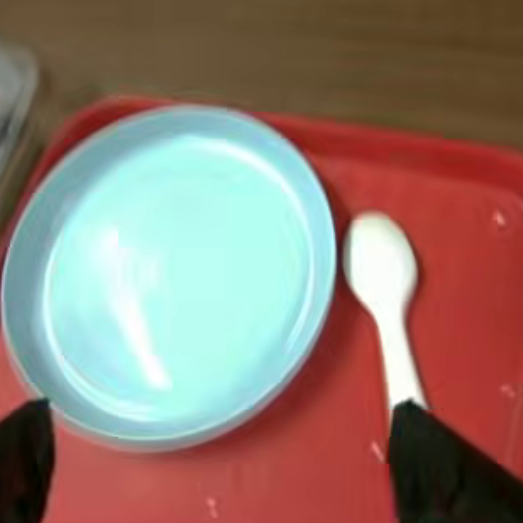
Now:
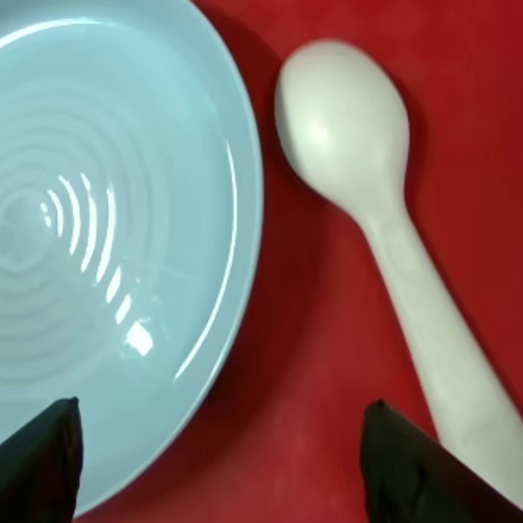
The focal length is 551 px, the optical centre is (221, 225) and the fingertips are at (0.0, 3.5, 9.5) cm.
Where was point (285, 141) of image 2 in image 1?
[346, 263]
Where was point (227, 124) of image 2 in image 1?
[315, 250]
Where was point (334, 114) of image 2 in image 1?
[377, 256]
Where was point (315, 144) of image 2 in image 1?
[363, 270]
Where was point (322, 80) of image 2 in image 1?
[374, 234]
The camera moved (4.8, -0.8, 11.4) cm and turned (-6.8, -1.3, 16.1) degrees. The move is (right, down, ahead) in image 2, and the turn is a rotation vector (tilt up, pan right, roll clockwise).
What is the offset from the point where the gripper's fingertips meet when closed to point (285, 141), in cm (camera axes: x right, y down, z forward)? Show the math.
Same point in image 1: (346, 263)
Lens distortion: small
With the camera's turn undone = (346, 263) rotated by (6.8, 1.3, -16.1) degrees = (356, 160)
Parallax in x = 356 − 285 = 71 px
Pixels from centre = 356 − 221 = 135 px
Depth = (focal length × move right − pixels from centre × move ahead) ÷ parallax = (551 × 4.8 − 135 × 11.4) ÷ 71 = (2644.8 − 1539) ÷ 71 = 1105.8 ÷ 71 = 15.6 cm
Right of the camera = (x − centre x) × depth ÷ focal length = (285 − 221) × 15.6 ÷ 551 = 1.8 cm
Down from the camera = (y − centre y) × depth ÷ focal length = (141 − 225) × 15.6 ÷ 551 = -2.4 cm
Offset = (right, down, depth) − fingertips = (1.8, -2.4, 15.6) − (0.0, 3.5, 9.5) = (1.8, -5.9, 6.1) cm
Between the fingers? no
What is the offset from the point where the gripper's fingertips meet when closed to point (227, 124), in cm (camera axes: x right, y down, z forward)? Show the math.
Same point in image 1: (315, 250)
Lens distortion: small
With the camera's turn undone = (315, 250) rotated by (6.8, 1.3, -16.1) degrees = (322, 156)
Parallax in x = 322 − 227 = 95 px
Pixels from centre = 322 − 221 = 101 px
Depth = (focal length × move right − pixels from centre × move ahead) ÷ parallax = (551 × 4.8 − 101 × 11.4) ÷ 95 = (2644.8 − 1151.4) ÷ 95 = 1493.4 ÷ 95 = 15.7 cm
Right of the camera = (x − centre x) × depth ÷ focal length = (227 − 221) × 15.7 ÷ 551 = 0.2 cm
Down from the camera = (y − centre y) × depth ÷ focal length = (124 − 225) × 15.7 ÷ 551 = -2.9 cm
Offset = (right, down, depth) − fingertips = (0.2, -2.9, 15.7) − (0.0, 3.5, 9.5) = (0.2, -6.4, 6.2) cm
Between the fingers? no
